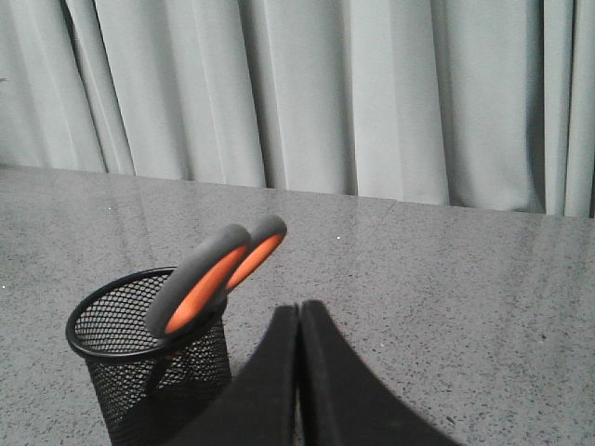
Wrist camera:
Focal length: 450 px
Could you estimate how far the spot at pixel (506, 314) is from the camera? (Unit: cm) 39.2 cm.
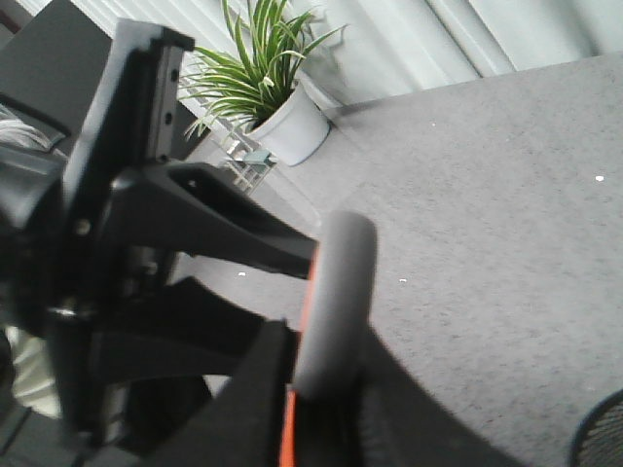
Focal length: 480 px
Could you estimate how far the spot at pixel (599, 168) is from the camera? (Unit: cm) 46.9 cm.
